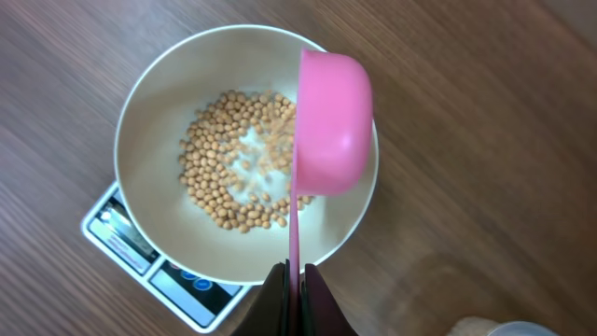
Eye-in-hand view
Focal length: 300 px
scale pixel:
(141, 252)
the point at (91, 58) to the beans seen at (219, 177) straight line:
18.2 cm
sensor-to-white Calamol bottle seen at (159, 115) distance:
not in this picture
